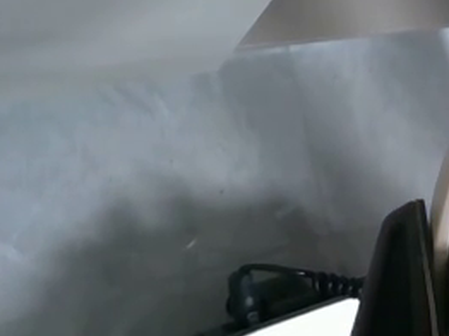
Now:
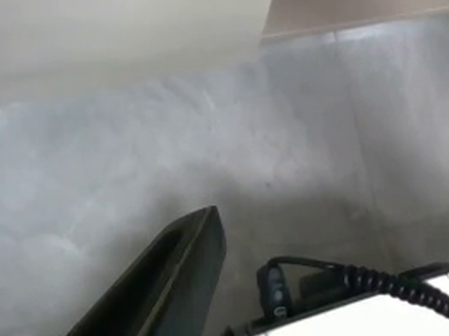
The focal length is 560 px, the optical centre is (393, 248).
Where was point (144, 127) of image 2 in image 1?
[95, 131]
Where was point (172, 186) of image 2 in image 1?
[123, 191]
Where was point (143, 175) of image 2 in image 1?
[92, 180]
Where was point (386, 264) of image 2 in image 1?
[334, 269]
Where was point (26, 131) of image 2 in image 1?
out of view
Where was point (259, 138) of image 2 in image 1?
[212, 145]
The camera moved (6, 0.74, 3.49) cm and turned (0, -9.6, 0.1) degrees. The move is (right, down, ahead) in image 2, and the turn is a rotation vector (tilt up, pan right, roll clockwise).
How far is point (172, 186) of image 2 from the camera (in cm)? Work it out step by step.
In image 1: (123, 191)
Lens distortion: small
Without the rotation = (123, 191) rotated by (0, 9.6, -0.1) degrees = (231, 195)
Shift in x = 231 − 172 = 59 px
Pixels from centre = 231 − 393 = -162 px
Depth = (focal length × move right − pixels from centre × move ahead) / shift = (560 × 6 − (-162) × 3.49) / 59 = (3360 − (-565.38)) / 59 = 3925.38 / 59 = 66.5 cm
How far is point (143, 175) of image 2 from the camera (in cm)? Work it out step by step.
In image 1: (92, 180)
Lens distortion: small
Without the rotation = (92, 180) rotated by (0, 9.6, -0.1) degrees = (204, 185)
Shift in x = 204 − 143 = 61 px
Pixels from centre = 204 − 393 = -189 px
Depth = (focal length × move right − pixels from centre × move ahead) / shift = (560 × 6 − (-189) × 3.49) / 61 = (3360 − (-659.61)) / 61 = 4019.61 / 61 = 65.9 cm
